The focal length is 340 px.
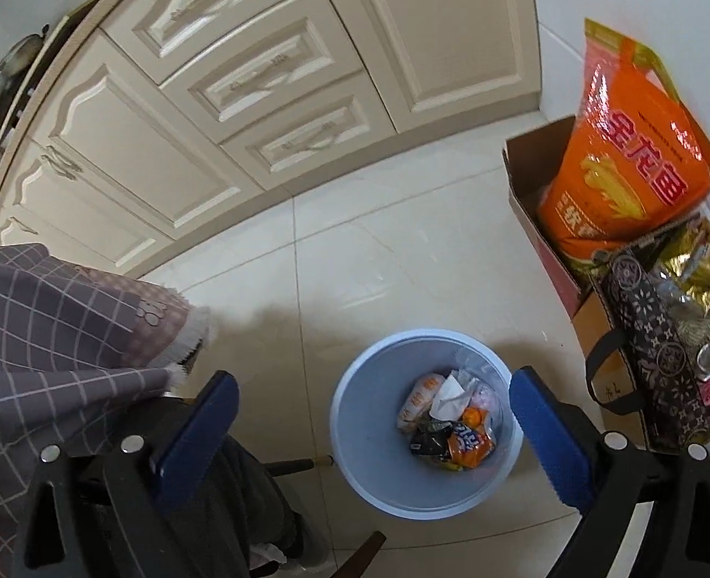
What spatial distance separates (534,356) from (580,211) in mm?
293

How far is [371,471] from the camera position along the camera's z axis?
42.7 cm

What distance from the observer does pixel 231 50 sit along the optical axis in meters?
0.521

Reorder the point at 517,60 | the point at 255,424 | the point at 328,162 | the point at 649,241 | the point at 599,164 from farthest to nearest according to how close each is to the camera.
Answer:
the point at 328,162, the point at 255,424, the point at 517,60, the point at 599,164, the point at 649,241

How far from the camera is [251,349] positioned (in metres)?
0.867

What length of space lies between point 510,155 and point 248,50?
0.562 m

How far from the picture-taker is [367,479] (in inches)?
15.92

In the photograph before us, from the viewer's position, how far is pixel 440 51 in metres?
0.586

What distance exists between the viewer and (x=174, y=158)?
74.6cm

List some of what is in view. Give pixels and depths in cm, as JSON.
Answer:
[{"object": "cardboard box", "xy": [530, 168], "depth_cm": 60.2}]

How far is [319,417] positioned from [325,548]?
1.067 feet

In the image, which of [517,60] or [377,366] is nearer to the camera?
[377,366]

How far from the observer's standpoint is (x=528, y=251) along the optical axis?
0.660m

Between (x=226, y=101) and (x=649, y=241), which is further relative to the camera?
(x=226, y=101)

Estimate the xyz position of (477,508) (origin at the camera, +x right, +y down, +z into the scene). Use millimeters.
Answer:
(230, 431, 528)

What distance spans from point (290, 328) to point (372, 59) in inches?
25.87

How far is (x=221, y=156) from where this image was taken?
78.1 centimetres

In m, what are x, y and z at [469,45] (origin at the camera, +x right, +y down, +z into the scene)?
(0.243, -0.530, 0.568)
